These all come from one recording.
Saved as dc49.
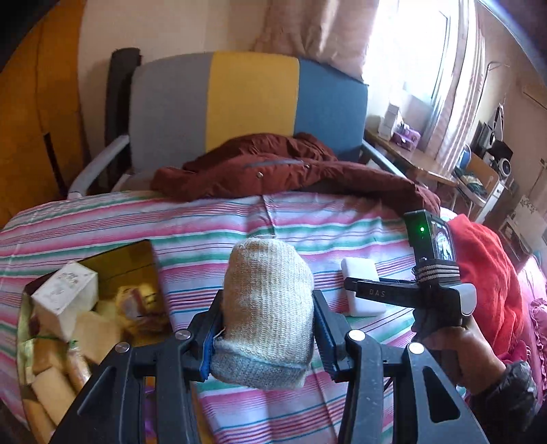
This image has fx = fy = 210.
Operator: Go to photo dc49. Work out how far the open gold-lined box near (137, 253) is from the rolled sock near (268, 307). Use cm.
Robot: approx. 24.5 cm
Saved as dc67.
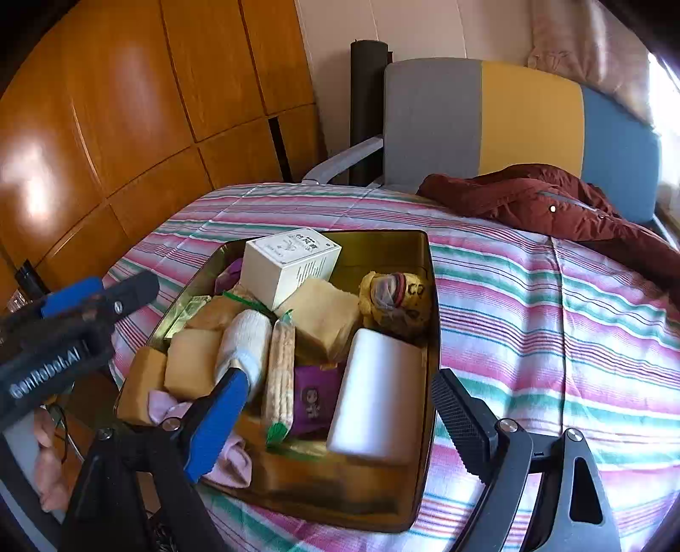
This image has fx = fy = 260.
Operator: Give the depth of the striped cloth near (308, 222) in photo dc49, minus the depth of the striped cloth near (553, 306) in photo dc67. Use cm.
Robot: 16.9 cm
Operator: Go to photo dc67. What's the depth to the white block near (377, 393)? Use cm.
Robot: approx. 16.9 cm
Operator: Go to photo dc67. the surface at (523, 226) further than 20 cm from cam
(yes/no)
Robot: yes
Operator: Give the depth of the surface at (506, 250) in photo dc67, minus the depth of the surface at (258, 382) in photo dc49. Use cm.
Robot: 22.7 cm
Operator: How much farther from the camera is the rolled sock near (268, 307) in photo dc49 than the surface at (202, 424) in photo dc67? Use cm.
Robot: 2.2 cm
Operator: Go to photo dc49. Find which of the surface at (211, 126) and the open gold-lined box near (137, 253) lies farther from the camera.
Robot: the surface at (211, 126)
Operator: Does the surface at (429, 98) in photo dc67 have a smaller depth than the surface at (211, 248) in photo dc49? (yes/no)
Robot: no
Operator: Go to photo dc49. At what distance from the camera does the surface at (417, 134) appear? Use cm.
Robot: approx. 104.1 cm
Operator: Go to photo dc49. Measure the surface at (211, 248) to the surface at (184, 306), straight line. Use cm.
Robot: approx. 10.4 cm
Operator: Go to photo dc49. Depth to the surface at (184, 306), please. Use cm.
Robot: approx. 24.7 cm
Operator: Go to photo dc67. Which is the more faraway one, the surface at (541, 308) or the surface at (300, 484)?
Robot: the surface at (541, 308)
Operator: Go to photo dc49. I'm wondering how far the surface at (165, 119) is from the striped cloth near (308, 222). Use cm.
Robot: approx. 78.6 cm
